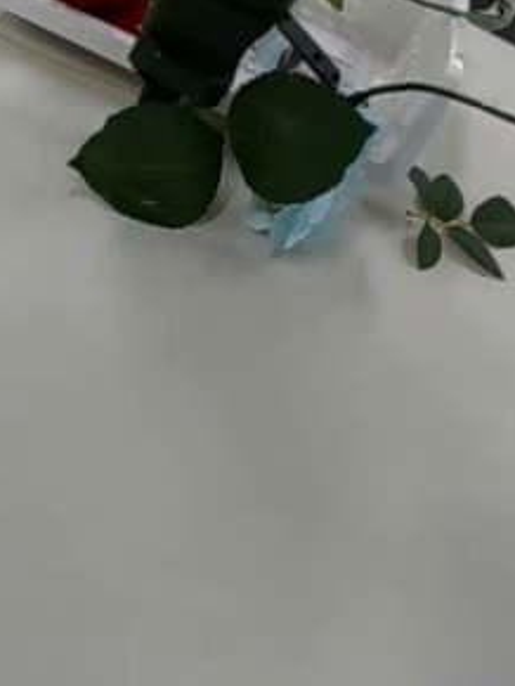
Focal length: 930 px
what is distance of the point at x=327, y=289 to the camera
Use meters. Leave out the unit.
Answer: 0.638
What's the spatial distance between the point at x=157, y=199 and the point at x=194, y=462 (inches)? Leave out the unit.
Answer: 7.0
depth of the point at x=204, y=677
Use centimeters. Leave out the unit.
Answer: 44.5
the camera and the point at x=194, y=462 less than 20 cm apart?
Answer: No.
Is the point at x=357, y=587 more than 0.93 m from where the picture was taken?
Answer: No.
